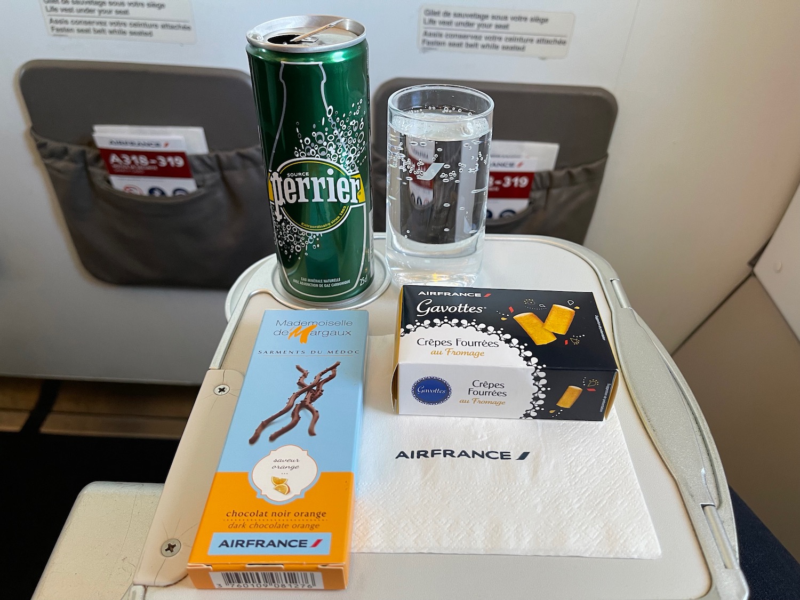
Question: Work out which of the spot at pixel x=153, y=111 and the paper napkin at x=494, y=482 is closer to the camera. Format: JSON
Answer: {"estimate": "paper napkin at x=494, y=482"}

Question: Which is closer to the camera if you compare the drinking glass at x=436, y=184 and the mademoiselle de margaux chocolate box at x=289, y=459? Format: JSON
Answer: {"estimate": "mademoiselle de margaux chocolate box"}

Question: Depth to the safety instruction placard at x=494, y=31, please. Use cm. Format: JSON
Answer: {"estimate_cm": 46.8}

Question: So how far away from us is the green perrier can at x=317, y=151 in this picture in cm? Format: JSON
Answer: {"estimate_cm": 32.8}

